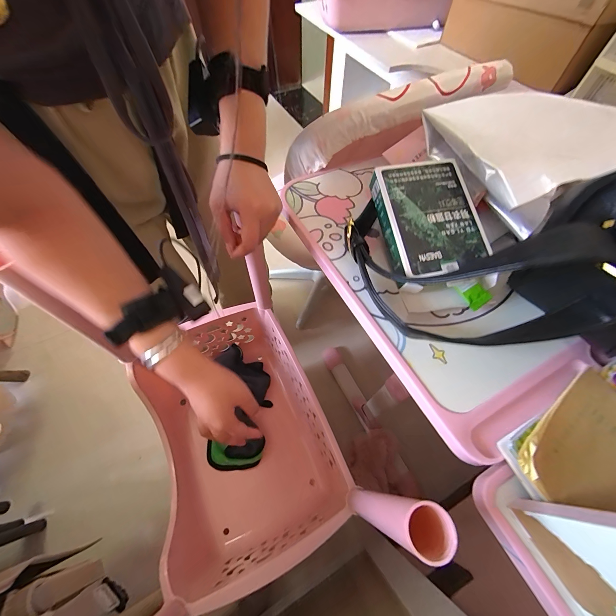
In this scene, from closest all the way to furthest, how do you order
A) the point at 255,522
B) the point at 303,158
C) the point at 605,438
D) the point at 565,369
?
the point at 605,438 → the point at 565,369 → the point at 303,158 → the point at 255,522

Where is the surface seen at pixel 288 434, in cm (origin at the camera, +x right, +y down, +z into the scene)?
(-3.9, 24.9, 55.0)

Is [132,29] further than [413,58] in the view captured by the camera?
No

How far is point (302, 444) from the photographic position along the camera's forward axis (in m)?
0.539

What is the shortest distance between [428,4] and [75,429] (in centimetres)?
164.1

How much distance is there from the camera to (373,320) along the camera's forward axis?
11.72 inches

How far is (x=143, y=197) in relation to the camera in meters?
0.408

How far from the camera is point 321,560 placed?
0.718m

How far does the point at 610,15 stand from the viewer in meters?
0.436

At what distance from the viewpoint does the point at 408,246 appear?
0.987ft

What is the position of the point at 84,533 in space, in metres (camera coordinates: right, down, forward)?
(-0.674, 0.677, 0.838)

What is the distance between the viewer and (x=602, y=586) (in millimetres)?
174

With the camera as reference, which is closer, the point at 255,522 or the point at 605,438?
the point at 605,438

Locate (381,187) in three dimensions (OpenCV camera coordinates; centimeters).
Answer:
(8.5, -14.0, 32.4)

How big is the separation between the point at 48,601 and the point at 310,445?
375 millimetres

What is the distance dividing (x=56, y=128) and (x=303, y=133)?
0.955ft

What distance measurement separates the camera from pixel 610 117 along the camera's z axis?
0.954 feet

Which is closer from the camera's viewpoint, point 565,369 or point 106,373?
point 565,369

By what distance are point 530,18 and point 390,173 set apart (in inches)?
20.88

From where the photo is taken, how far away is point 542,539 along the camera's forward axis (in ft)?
0.675

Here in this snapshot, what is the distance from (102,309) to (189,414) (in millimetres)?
372

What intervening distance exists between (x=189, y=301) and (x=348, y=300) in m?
0.184

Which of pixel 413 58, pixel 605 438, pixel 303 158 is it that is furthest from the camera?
pixel 413 58
